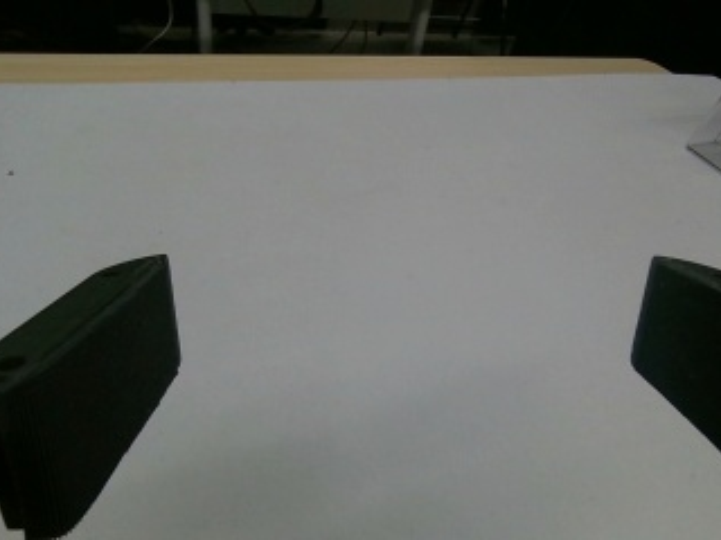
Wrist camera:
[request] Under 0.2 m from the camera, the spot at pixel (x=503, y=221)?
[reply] No.
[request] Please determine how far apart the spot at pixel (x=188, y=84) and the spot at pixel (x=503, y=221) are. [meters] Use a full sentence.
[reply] Taking depth into account, the spot at pixel (x=188, y=84) and the spot at pixel (x=503, y=221) are 0.260 m apart.
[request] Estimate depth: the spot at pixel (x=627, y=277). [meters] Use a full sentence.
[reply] The spot at pixel (x=627, y=277) appears at a camera distance of 0.292 m.
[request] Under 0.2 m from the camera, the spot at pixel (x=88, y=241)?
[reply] No.
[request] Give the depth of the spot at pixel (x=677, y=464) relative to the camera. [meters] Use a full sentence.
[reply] The range from the camera to the spot at pixel (x=677, y=464) is 0.207 m.
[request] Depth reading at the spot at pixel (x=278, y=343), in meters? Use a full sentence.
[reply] The distance between the lens and the spot at pixel (x=278, y=343) is 0.223 m.
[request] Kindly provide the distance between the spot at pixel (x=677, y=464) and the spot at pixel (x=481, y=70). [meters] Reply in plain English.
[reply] Straight-line distance, the spot at pixel (x=677, y=464) to the spot at pixel (x=481, y=70): 0.450 m.
